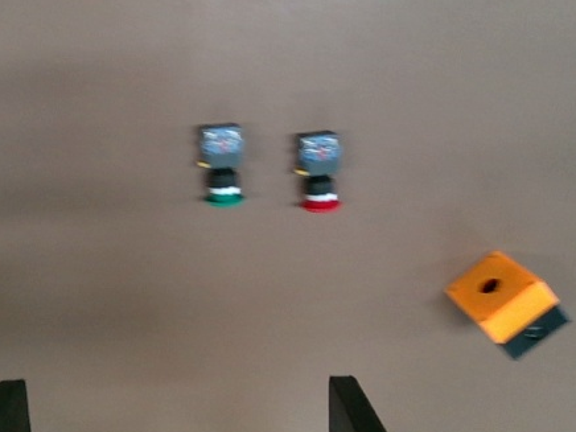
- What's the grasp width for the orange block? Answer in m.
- 0.079 m
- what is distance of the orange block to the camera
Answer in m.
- 0.523 m
